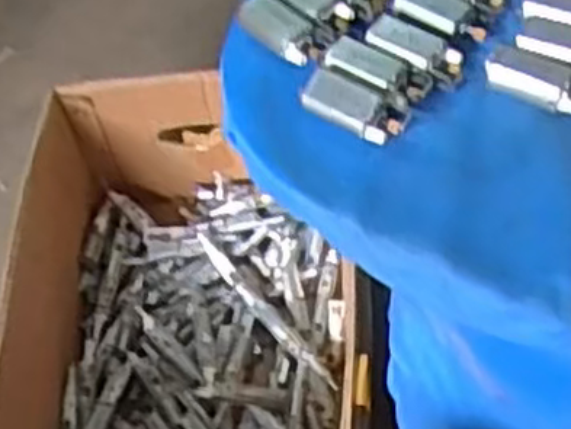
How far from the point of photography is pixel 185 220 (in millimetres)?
1165

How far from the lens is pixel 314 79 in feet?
1.455

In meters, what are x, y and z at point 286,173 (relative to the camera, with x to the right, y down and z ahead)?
(0.001, -0.017, 0.436)

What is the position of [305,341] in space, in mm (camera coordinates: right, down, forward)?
(21, 129, 1068)

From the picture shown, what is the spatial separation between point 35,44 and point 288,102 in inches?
38.63

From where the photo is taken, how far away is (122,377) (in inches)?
41.43

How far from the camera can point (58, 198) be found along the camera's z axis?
1.068 metres

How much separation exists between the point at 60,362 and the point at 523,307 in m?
0.734

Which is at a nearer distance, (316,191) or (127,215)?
(316,191)

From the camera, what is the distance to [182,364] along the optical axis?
1.057 metres

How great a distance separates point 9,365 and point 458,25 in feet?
1.982

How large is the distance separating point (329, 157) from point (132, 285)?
0.718 meters

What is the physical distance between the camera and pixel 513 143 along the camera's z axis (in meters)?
0.431

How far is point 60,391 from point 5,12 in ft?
1.922

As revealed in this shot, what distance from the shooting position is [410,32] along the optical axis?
1.504 feet

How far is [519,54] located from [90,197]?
768 mm

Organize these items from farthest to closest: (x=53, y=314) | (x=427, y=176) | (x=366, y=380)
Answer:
(x=53, y=314), (x=366, y=380), (x=427, y=176)

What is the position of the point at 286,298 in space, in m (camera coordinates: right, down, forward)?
(0.002, 0.088, 1.090)

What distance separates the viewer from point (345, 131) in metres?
0.441

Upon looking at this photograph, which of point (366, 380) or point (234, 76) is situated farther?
point (366, 380)

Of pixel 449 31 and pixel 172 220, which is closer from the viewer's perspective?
pixel 449 31

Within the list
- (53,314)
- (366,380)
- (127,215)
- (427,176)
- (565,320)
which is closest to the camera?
(565,320)

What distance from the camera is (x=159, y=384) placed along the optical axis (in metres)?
1.039
